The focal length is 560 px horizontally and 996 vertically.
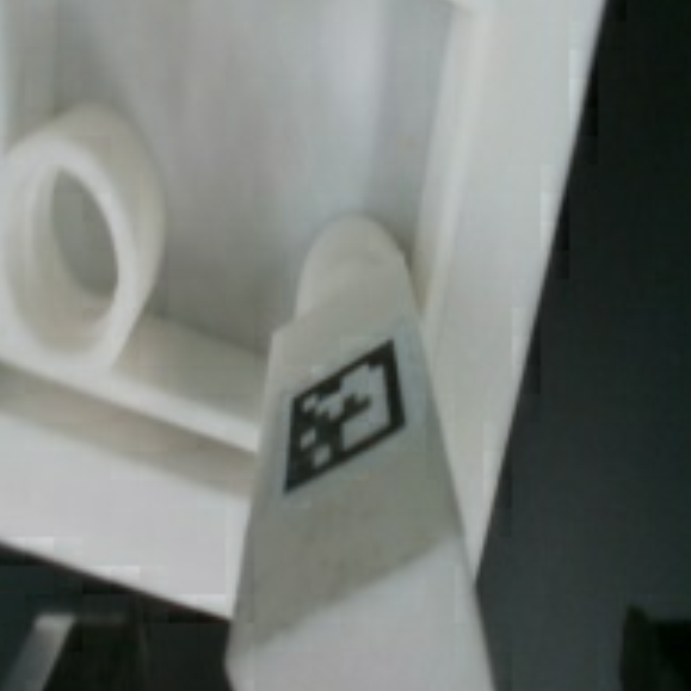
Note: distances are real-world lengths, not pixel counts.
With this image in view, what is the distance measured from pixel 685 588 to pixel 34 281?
7.80 inches

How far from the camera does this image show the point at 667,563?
0.595ft

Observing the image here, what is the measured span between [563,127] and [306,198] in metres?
0.064

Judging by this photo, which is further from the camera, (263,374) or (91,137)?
(263,374)

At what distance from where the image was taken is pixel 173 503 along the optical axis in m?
0.140

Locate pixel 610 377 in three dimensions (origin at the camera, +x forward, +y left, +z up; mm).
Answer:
(167, -78, -5)

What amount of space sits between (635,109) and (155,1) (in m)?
0.124

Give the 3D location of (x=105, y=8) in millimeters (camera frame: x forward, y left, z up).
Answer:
(139, 58, 46)

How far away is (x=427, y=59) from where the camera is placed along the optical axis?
0.144 metres

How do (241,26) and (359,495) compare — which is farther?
(241,26)

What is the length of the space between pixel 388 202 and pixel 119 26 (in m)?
0.071

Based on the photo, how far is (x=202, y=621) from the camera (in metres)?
0.180

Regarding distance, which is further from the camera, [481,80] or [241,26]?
[241,26]

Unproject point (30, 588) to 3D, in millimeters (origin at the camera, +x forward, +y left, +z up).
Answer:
(176, 98, -43)

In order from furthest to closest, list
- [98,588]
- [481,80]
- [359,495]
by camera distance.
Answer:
[98,588] → [481,80] → [359,495]

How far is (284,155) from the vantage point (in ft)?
0.485

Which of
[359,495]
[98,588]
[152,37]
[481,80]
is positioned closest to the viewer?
[359,495]

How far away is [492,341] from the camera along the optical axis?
132 mm

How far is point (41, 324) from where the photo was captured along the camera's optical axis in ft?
0.433

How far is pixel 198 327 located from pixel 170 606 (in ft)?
0.182

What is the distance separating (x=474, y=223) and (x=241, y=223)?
6.2 cm

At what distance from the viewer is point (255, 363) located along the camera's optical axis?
0.156 m

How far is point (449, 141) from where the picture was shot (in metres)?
0.130
